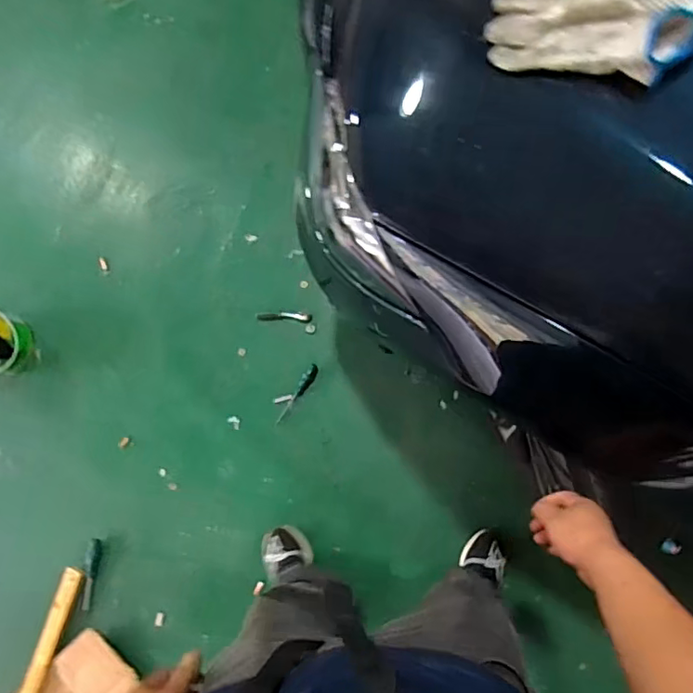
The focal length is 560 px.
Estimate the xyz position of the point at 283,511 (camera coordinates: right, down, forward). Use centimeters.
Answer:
(-15.6, 42.6, 140.6)

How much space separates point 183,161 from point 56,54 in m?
0.52

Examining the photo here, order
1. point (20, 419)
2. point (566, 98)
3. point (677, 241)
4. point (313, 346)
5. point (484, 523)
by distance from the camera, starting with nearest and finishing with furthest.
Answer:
1. point (677, 241)
2. point (566, 98)
3. point (484, 523)
4. point (313, 346)
5. point (20, 419)

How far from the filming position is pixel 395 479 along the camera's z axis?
4.490 feet

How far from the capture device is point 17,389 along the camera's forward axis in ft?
5.26

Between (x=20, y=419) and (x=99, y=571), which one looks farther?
(x=20, y=419)

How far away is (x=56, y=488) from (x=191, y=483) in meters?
0.42

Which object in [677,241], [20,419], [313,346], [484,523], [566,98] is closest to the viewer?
[677,241]

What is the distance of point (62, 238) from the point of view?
5.515 ft

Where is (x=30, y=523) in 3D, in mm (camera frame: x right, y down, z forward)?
(-868, 502, 1598)

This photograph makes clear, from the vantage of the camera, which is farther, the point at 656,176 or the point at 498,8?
the point at 498,8

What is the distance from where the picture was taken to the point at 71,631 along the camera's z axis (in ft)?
4.73

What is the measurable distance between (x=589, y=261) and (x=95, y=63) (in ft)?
5.36

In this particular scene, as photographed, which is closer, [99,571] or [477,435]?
[477,435]

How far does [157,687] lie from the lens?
23.69 inches

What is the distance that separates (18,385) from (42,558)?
1.575ft

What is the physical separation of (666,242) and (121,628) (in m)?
1.53

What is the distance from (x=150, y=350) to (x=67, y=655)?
81.2 cm

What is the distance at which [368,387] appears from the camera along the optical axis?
1.40 metres

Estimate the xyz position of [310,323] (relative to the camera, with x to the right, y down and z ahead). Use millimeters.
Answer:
(-86, -48, 1475)

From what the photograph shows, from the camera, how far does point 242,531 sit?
4.670 ft

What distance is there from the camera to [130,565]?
4.839 feet

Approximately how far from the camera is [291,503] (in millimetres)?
1402
